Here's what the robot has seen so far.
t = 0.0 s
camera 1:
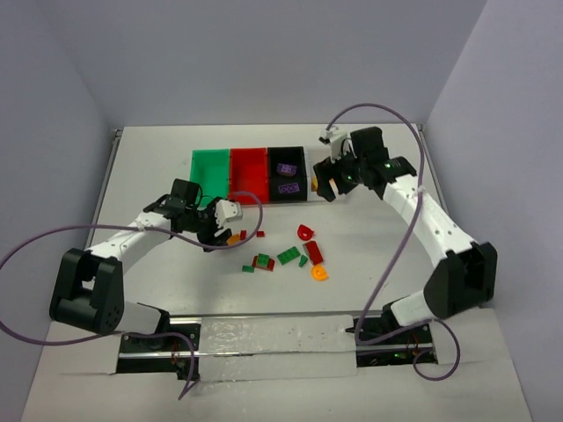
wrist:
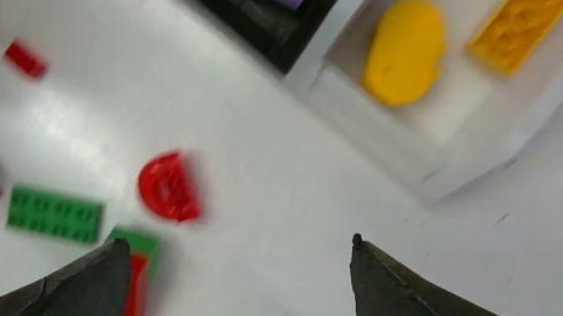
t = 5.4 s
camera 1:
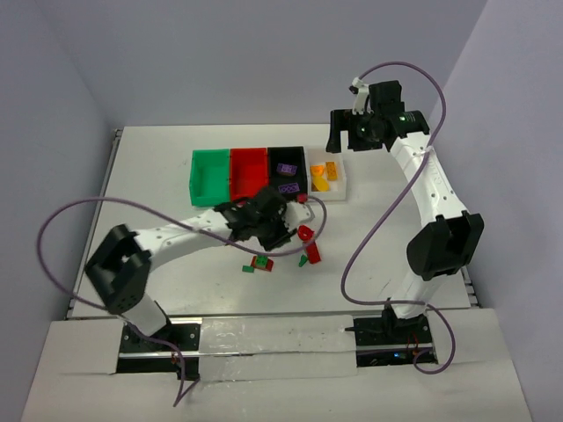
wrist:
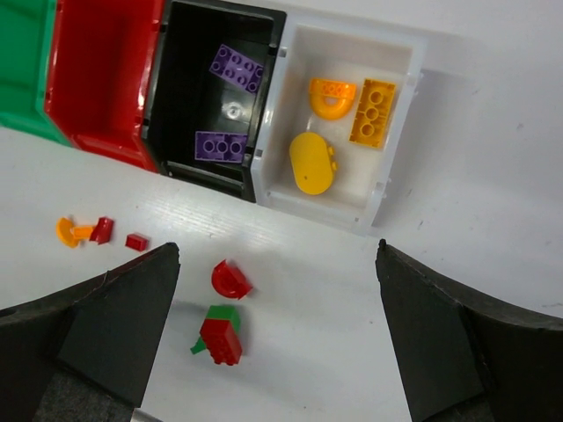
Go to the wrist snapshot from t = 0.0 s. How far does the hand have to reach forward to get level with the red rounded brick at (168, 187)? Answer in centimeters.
Approx. 13 centimeters
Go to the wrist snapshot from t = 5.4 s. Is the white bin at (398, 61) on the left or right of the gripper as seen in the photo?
Right
